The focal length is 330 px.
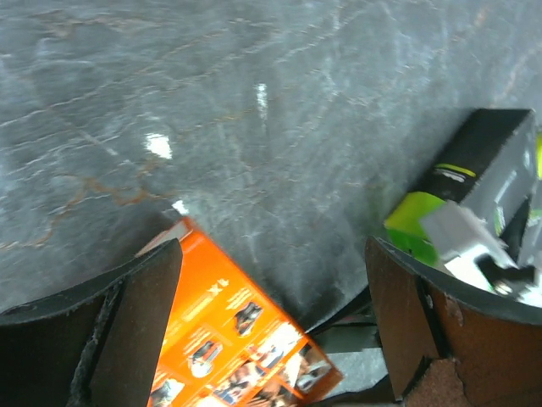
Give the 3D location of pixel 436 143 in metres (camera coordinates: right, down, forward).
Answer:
(0.162, -0.062, 0.333)

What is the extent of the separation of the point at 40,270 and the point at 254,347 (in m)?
0.123

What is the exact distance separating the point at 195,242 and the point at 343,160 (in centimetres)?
14.5

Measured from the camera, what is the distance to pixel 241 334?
0.635 ft

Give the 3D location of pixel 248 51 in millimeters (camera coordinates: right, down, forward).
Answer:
(-16, -91, 196)

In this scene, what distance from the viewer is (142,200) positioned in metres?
0.182

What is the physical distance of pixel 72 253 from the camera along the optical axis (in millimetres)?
168

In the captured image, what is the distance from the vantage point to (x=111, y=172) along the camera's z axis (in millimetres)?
170

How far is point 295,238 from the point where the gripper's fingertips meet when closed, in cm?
10.7

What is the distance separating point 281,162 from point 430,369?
0.542ft

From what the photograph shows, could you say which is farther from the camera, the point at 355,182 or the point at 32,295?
the point at 355,182

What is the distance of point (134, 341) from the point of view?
0.328 feet

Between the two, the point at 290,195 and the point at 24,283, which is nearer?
the point at 24,283

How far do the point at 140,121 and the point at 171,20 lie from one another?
54mm

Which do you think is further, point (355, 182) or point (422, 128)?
point (422, 128)

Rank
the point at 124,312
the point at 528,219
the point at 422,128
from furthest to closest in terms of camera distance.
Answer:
the point at 528,219 → the point at 422,128 → the point at 124,312

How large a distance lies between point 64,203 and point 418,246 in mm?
264

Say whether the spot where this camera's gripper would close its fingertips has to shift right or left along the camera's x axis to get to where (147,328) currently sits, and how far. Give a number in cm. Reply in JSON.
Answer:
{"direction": "left", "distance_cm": 4.1}

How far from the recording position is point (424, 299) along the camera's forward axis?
8.8cm

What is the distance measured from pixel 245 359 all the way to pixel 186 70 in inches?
6.72

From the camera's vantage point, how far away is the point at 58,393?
6.9cm

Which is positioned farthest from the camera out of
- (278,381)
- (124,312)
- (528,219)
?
(528,219)

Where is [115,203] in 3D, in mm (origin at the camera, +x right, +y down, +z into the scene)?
(-85, -1, 175)

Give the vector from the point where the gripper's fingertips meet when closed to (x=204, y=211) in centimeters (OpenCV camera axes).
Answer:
(-4.2, -1.4, 5.6)

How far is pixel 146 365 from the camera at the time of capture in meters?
0.110

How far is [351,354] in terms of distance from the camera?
337mm

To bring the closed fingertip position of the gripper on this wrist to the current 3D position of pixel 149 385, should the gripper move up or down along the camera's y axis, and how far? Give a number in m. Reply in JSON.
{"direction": "down", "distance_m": 0.042}
